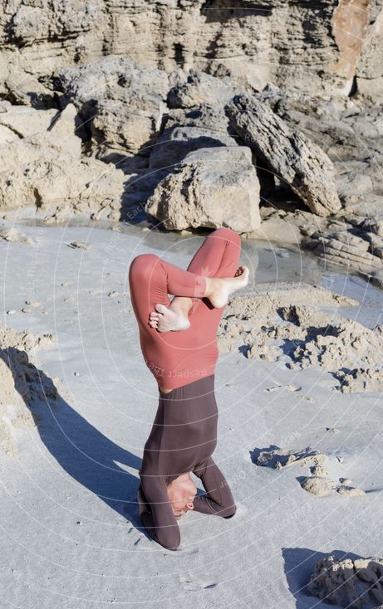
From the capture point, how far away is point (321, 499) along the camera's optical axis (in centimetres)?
396

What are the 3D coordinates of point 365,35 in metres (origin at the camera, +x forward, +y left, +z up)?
(15.63, -3.78, 5.84)

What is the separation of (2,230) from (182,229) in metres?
2.12

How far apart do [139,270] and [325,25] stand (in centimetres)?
1321

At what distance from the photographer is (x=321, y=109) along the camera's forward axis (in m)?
13.0

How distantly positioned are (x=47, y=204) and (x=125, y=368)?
14.4ft

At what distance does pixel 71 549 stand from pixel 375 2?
1449cm

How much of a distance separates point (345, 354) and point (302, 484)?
1.83 metres

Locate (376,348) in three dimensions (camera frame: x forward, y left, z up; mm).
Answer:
(5816, -1500, -353)

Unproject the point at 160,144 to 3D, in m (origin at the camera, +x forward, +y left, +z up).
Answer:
(10.33, 0.44, 2.28)

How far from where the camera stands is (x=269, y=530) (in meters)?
3.71

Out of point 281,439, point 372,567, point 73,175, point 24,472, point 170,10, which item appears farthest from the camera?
point 170,10

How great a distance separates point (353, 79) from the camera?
1607cm

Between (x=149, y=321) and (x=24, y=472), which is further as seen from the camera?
(x=24, y=472)

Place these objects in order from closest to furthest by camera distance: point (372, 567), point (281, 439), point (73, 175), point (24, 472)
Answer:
point (372, 567), point (24, 472), point (281, 439), point (73, 175)

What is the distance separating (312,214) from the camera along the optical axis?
957cm

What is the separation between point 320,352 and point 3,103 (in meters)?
8.97

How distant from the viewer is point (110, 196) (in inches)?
374

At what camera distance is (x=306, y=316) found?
6236 millimetres

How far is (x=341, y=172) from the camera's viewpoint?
11.4 m

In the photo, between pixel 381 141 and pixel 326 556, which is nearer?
pixel 326 556

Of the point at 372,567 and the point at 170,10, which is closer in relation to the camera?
the point at 372,567

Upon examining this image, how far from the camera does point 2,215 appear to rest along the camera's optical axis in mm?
8881
